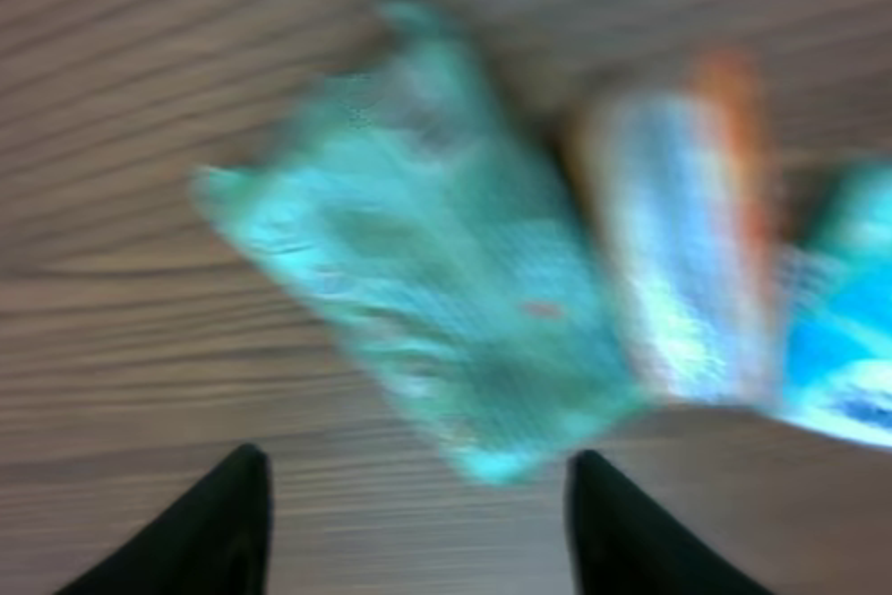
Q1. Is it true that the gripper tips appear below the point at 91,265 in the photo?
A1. yes

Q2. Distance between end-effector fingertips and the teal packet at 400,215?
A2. 7.1 cm

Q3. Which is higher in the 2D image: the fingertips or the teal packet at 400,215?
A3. the teal packet at 400,215

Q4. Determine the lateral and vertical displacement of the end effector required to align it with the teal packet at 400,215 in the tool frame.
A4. left by 0.9 cm, up by 2.3 cm

